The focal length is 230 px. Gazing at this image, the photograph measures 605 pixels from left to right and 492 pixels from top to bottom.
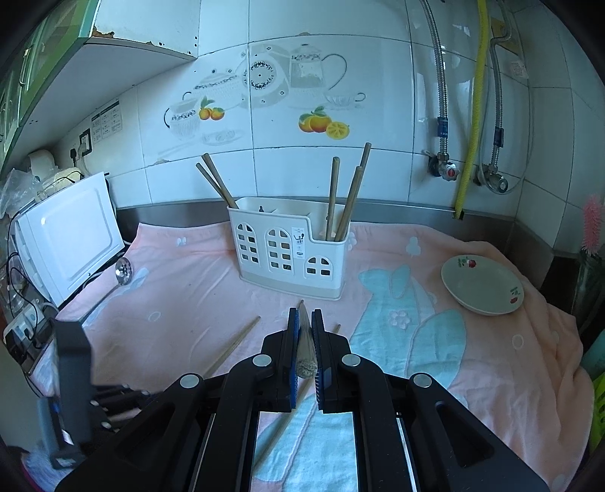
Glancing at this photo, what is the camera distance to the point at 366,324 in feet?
1.073

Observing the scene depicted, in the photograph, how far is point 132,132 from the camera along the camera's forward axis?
441mm

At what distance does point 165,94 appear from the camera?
38.6 centimetres

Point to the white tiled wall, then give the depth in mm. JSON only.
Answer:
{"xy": [303, 170], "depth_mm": 459}

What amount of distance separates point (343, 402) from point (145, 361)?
1.083 feet

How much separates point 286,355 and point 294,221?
258 mm

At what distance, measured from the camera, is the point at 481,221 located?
41.1 cm

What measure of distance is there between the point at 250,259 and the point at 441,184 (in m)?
0.421

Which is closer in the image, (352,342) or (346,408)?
(346,408)

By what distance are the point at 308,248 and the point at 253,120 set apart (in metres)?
0.300

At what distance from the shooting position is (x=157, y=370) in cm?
25.1

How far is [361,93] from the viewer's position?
0.356 meters

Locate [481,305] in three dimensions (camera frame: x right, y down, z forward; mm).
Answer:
(313, 84, 311)

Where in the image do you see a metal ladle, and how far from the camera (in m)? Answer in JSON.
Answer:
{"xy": [123, 271], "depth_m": 0.417}

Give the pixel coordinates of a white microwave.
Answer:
(72,235)

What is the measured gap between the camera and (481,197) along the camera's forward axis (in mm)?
406

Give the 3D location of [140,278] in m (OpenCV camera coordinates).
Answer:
(-0.361, 0.047, 0.431)

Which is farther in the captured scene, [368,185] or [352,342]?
[368,185]

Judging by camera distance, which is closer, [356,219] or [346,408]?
[346,408]

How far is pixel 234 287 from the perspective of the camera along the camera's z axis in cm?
41.0
